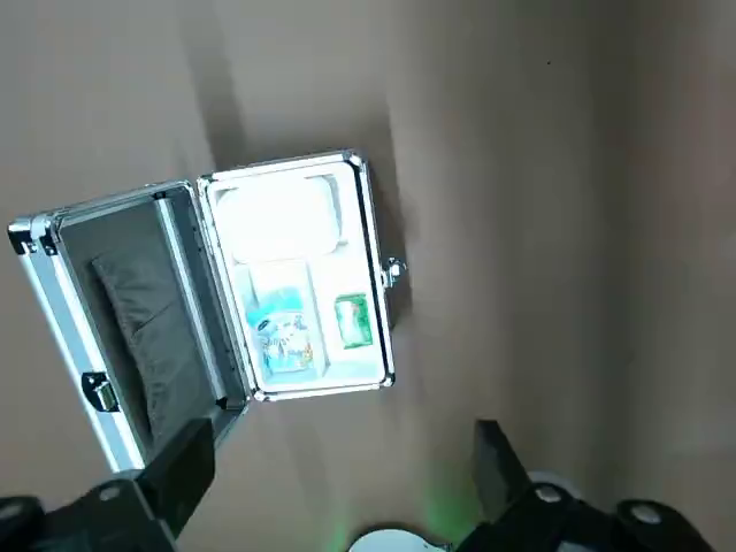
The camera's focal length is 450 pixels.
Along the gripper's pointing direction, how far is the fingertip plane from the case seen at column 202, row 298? about 30.4 cm
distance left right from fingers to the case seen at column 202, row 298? left: 17.0 cm
